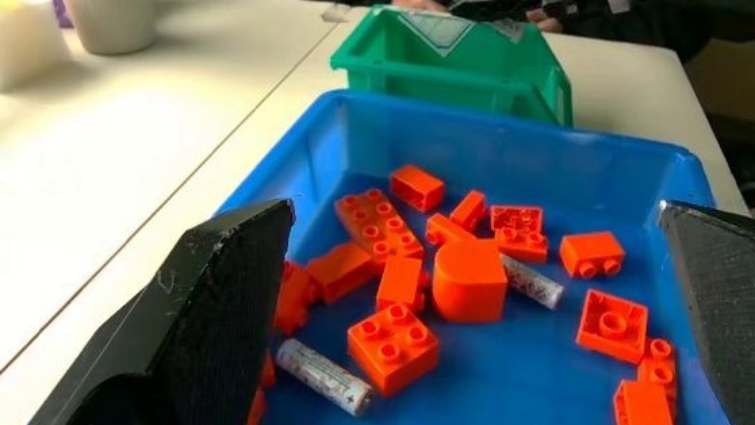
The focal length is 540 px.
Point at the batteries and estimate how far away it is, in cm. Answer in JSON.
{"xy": [324, 376], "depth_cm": 22.2}
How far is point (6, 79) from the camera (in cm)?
44.3
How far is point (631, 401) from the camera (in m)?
0.223
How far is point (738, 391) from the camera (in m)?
0.073
